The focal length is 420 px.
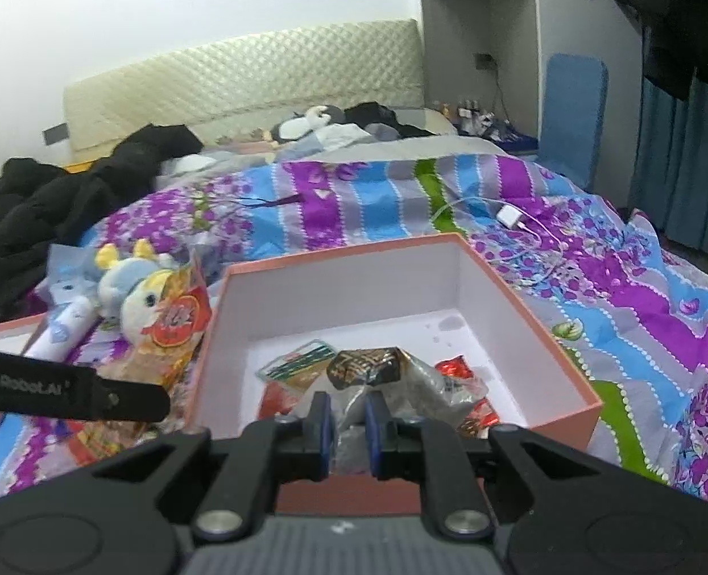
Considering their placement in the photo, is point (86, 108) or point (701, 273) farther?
point (86, 108)

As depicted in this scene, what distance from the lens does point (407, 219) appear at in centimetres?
83.8

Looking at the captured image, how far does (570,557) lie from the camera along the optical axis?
4.3 centimetres

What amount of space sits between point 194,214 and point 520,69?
1764 millimetres

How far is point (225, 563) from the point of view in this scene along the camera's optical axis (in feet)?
0.15

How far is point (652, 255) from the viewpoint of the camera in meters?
0.59

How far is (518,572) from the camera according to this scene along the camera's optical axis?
4.2 cm

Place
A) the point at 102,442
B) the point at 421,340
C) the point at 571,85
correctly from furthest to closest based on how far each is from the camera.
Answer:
the point at 571,85, the point at 421,340, the point at 102,442

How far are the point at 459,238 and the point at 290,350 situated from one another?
0.27 meters

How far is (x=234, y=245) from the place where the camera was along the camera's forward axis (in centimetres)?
76.6

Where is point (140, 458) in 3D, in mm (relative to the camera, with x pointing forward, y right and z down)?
(74, -44, 35)

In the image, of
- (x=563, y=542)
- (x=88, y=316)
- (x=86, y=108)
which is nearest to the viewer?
(x=563, y=542)

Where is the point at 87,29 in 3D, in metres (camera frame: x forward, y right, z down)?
(1.533, -1.351, -1.339)

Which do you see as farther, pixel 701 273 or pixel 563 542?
pixel 701 273

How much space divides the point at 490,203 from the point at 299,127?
3.315 feet

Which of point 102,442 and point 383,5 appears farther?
point 383,5

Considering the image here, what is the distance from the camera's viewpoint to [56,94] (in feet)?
5.40

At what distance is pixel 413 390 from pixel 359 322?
1.463 feet

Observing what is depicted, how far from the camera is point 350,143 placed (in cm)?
137.2

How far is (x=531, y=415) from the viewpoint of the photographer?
1.252ft

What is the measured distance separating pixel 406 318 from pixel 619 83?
2.04 metres

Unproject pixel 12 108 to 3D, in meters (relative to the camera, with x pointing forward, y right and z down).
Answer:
(1.590, -1.865, -1.008)

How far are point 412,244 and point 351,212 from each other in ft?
0.96
